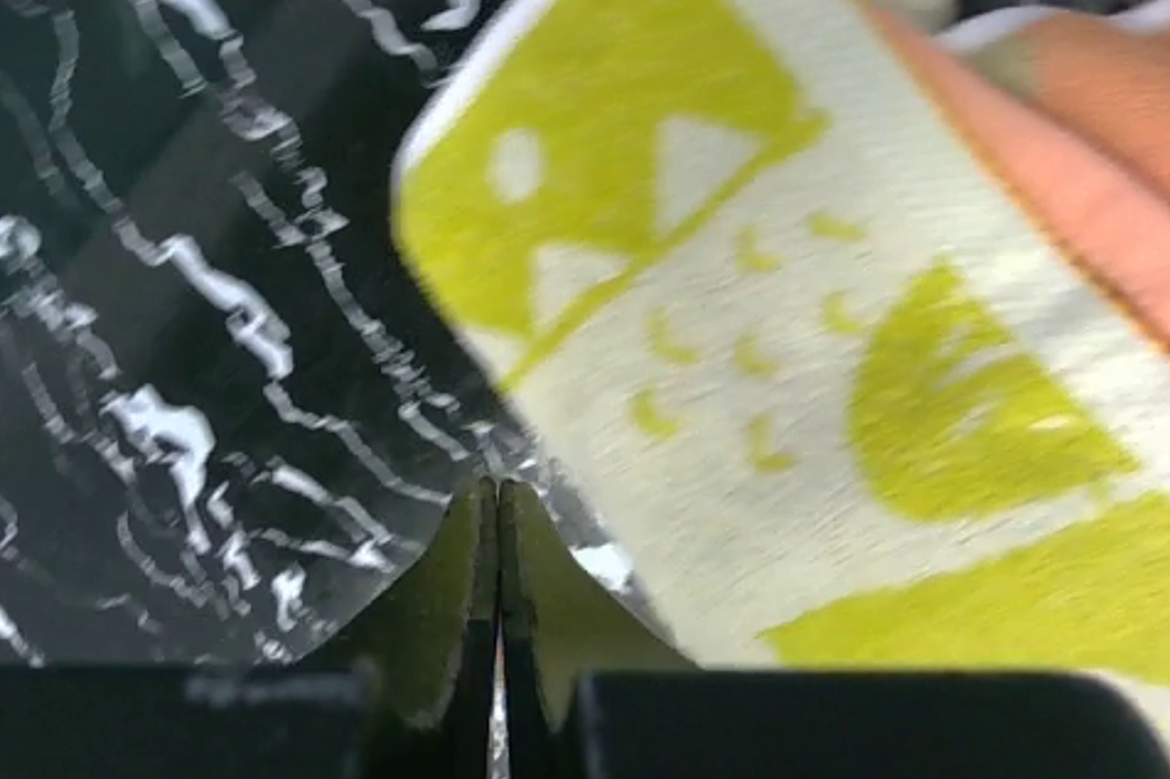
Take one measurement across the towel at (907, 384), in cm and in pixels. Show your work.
Actual span ≈ 10.0 cm
Endpoints: (651, 593), (1069, 253)
Span in the image = √((1069 − 651)² + (593 − 253)²) = 539 px
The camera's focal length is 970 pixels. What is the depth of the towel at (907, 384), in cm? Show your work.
Depth = focal length × actual span ÷ span in the image = 970 × 10.0 ÷ 539 = 18.0 cm
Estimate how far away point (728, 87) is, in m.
0.17
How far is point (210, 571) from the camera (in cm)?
31.5
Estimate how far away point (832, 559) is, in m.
0.18
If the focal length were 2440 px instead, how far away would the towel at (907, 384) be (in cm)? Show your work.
Depth = focal length × actual span ÷ span in the image = 2440 × 10.0 ÷ 539 = 45.3 cm
